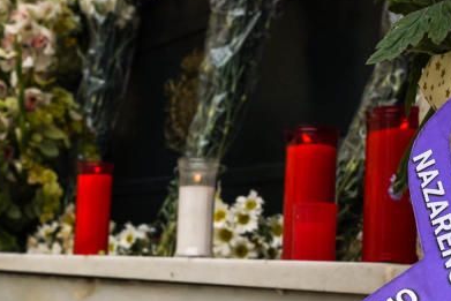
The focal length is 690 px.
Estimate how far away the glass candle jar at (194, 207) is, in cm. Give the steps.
Opposite edges: (199, 157), (195, 257)
Physical size: about 23.2 cm
Size in the image = sqrt((199 - 195)^2 + (257 - 157)^2) = 100 px
Depth = focal length * physical size / size in the image = 690 * 23.2 / 100 = 160.1 cm
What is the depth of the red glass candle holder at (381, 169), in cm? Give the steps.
Opposite edges: (389, 105), (389, 262)
Physical size: about 27.2 cm
Size in the image = 262 - 105 = 157 px
Depth = focal length * physical size / size in the image = 690 * 27.2 / 157 = 119.5 cm
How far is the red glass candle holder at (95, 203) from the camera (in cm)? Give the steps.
Opposite edges: (95, 162), (90, 255)
Physical size: about 26.2 cm
Size in the image = sqrt((95 - 90)^2 + (255 - 162)^2) = 93 px
Depth = focal length * physical size / size in the image = 690 * 26.2 / 93 = 194.4 cm
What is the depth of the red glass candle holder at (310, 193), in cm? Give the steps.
Opposite edges: (310, 126), (308, 260)
Physical size: about 26.8 cm
Size in the image = sqrt((310 - 308)^2 + (260 - 126)^2) = 134 px
Depth = focal length * physical size / size in the image = 690 * 26.8 / 134 = 138.0 cm
